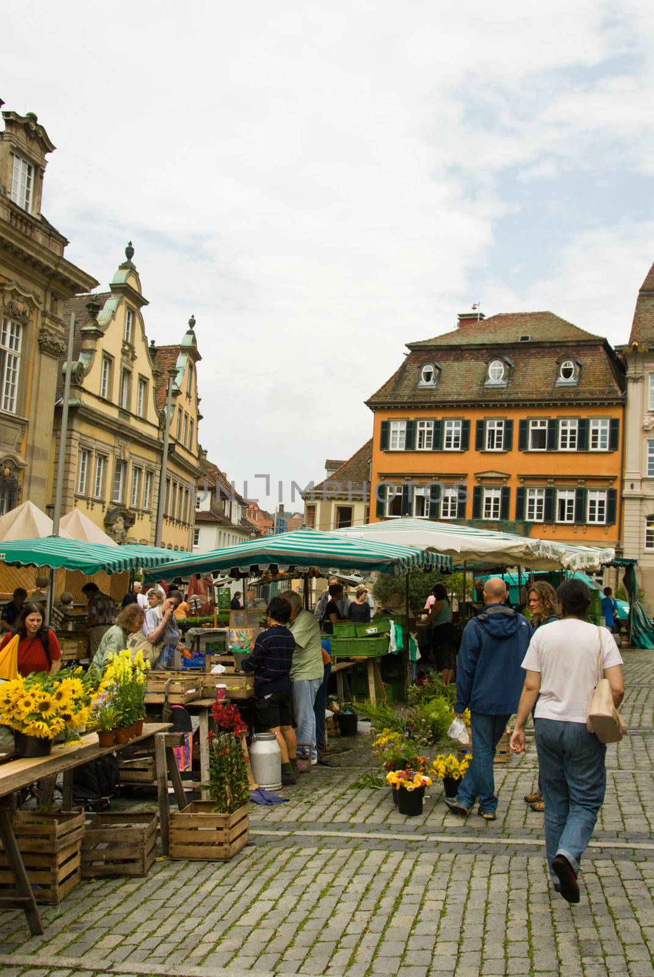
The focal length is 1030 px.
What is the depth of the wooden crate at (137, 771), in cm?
893.0
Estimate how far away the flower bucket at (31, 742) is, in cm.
587.5
